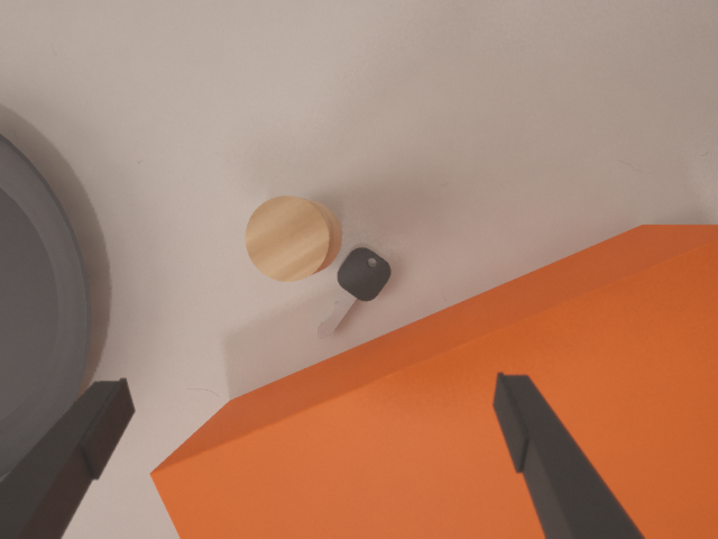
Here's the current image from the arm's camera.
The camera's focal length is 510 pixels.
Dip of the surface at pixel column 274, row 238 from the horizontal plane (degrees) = 0
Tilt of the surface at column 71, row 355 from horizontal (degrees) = 28
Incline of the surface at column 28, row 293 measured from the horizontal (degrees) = 0
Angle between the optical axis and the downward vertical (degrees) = 9
